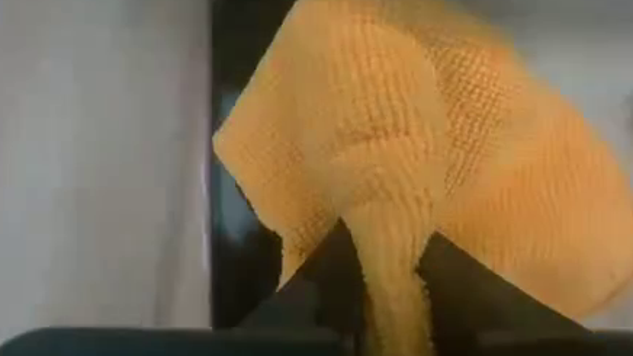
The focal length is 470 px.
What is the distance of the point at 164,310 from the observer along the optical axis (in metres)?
0.16

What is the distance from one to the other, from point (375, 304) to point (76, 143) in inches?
5.14

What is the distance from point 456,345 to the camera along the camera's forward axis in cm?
6.2

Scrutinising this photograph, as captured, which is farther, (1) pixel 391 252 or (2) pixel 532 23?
(2) pixel 532 23

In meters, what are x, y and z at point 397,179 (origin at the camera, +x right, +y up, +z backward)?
(0.014, 0.000, -0.084)

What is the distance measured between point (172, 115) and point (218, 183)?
0.03 m

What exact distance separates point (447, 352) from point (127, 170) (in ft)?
0.43

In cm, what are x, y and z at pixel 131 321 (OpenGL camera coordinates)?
(-6.0, -4.6, -15.6)

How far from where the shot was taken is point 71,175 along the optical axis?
16.3 cm

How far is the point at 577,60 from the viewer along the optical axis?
0.18m

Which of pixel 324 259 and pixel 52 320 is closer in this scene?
pixel 324 259

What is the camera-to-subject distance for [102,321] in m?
0.15

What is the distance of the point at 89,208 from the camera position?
0.529 feet

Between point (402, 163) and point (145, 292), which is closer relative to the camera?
point (402, 163)

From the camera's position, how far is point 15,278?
15.6 cm

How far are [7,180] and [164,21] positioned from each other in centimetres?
7.7

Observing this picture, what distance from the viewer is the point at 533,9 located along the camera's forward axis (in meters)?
0.19
